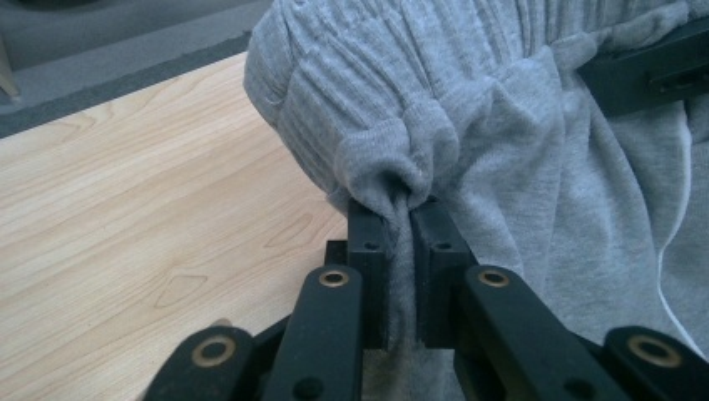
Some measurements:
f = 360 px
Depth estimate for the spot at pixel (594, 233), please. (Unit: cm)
about 13.1 cm
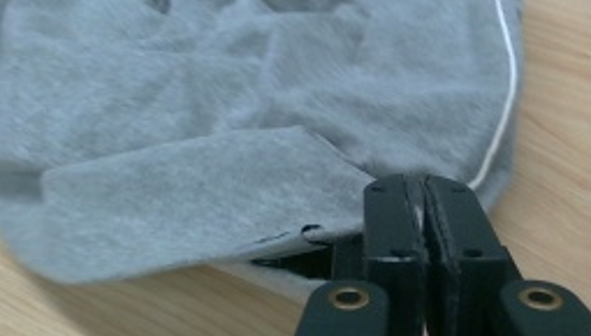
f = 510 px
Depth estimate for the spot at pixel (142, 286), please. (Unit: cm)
about 21.2 cm
